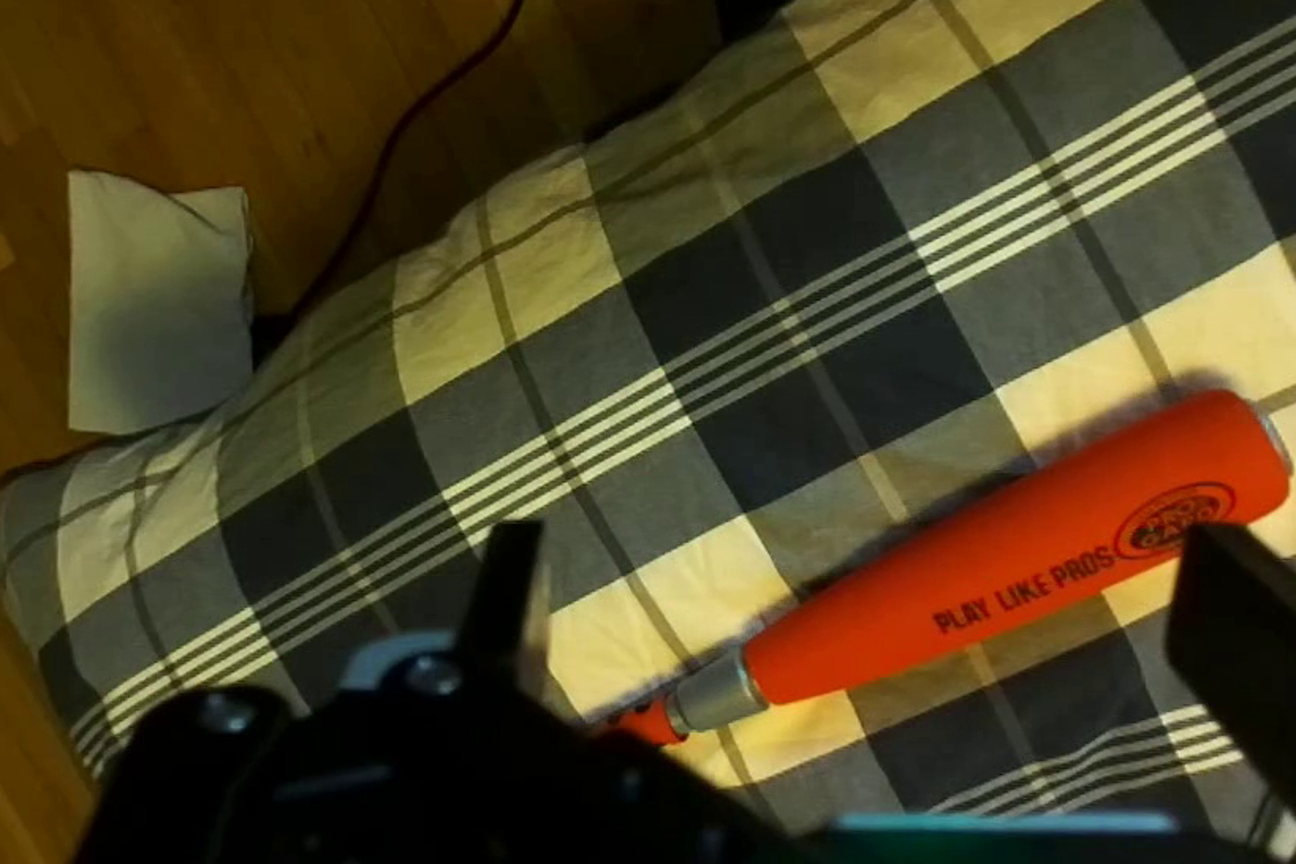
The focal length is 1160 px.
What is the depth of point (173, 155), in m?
1.40
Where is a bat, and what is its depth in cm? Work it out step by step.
Location: (1008, 564)
Edges: (919, 529), (972, 644)
Size in pixels = √((972 − 919)² + (644 − 529)²) = 127 px
Physical size ≈ 6.7 cm
Depth = focal length × physical size ÷ size in pixels = 1160 × 6.7 ÷ 127 = 61.2 cm
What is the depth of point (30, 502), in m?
0.90
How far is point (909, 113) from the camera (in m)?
0.64
